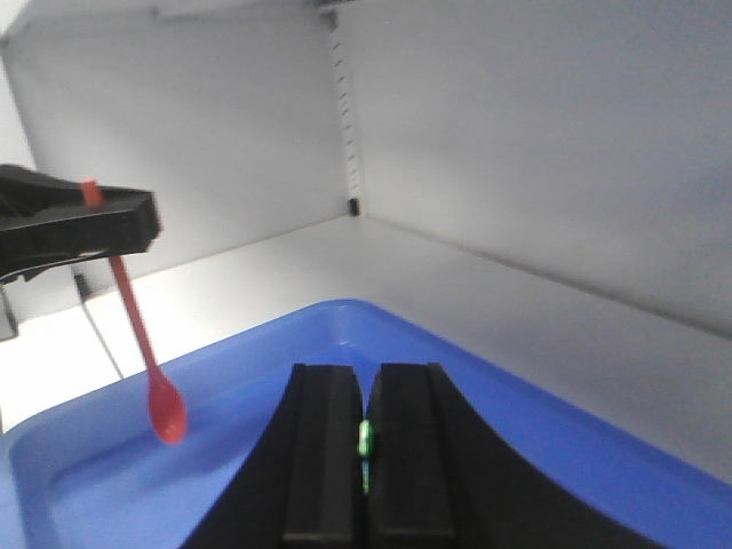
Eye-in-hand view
**Question:** Of the two, the spot at pixel (x=71, y=512) and the spot at pixel (x=706, y=361), which one is farther back? Answer in JSON.
**Answer:** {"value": "spot at pixel (x=706, y=361)"}

**Question:** Check if the spot at pixel (x=386, y=94) is closer to camera than the spot at pixel (x=166, y=515). Answer in JSON.
**Answer:** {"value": false}

**Question:** In this picture, how far from the camera is the spot at pixel (x=247, y=161)? Measure in cm. Answer in JSON.
**Answer:** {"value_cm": 67.3}

**Question:** Who is nearer to the camera, the spot at pixel (x=180, y=269) or the spot at pixel (x=116, y=342)? Answer in JSON.
**Answer:** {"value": "spot at pixel (x=116, y=342)"}

**Question:** How far does the spot at pixel (x=706, y=361) sit from the spot at pixel (x=166, y=515)? Measure in cm. Answer in JSON.
**Answer:** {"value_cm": 34.4}

